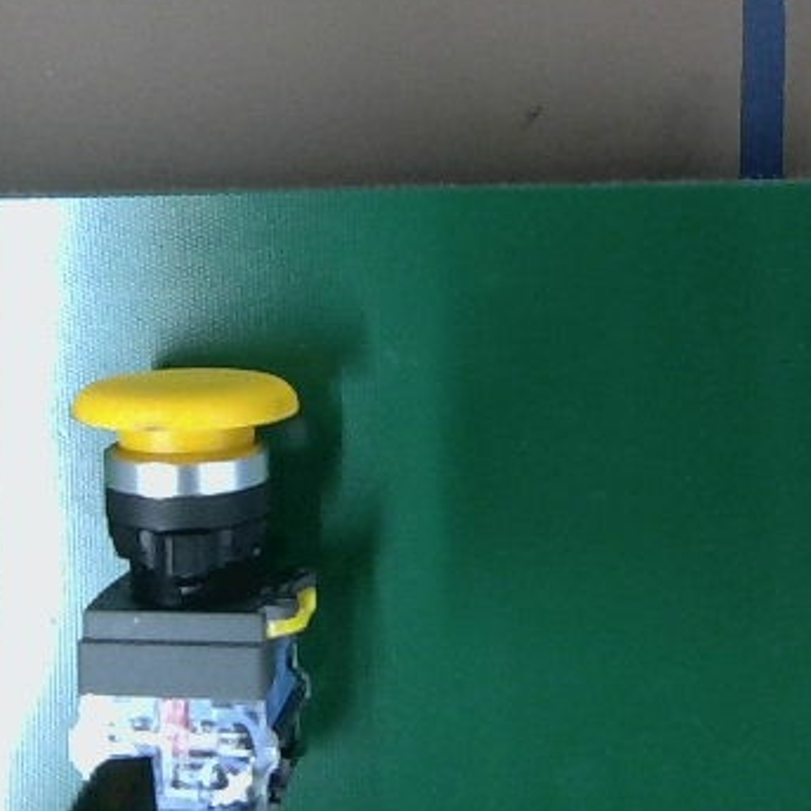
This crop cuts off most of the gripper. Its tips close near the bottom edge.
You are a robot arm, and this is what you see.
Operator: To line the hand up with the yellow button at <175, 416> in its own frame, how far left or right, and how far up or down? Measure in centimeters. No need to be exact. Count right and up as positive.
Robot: (-5, 5)
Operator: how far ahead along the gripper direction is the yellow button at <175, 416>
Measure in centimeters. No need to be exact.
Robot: 3
